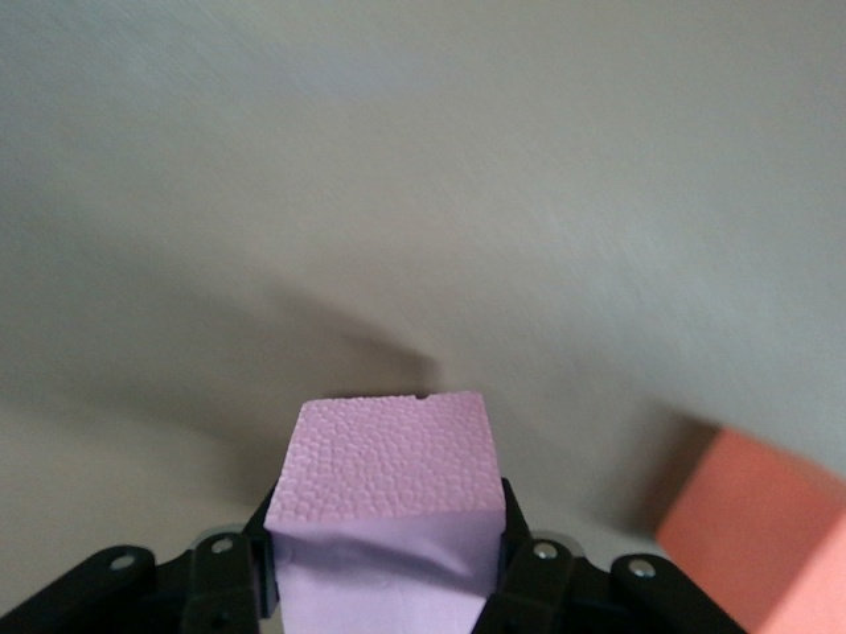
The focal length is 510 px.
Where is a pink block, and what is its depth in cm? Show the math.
Pixel: (386, 521)
Endpoints: (267, 513), (504, 513)
Span in pixels = 504 - 267 = 237 px
Actual span ~ 5.6 cm
Depth = focal length * actual span / span in pixels = 510 * 5.6 / 237 = 12.1 cm
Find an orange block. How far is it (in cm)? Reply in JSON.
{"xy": [754, 528], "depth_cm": 18.7}
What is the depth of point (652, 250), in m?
0.190
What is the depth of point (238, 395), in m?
0.187
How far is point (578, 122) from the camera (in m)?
0.173
